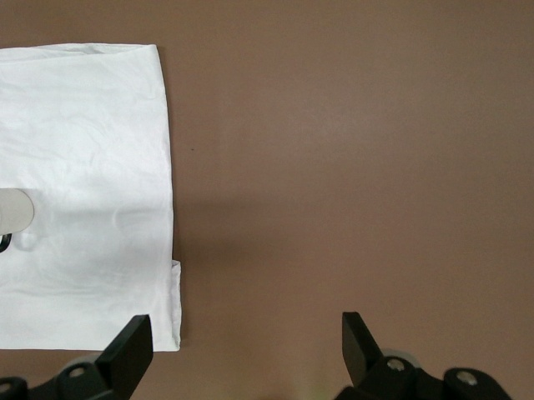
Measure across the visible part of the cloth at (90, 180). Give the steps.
Real size ≈ 59.9 cm
Edges: (90, 44), (90, 349)
Size in the image = 349 - 44 = 305 px
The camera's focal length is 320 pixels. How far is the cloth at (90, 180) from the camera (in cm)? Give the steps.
Distance = focal length × real size / size in the image = 320 × 59.9 / 305 = 62.8 cm
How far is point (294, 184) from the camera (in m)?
0.622
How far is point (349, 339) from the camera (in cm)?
13.6
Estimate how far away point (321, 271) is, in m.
0.642
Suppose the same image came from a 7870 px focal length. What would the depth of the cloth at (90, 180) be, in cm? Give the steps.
Distance = focal length × real size / size in the image = 7870 × 59.9 / 305 = 1545.6 cm
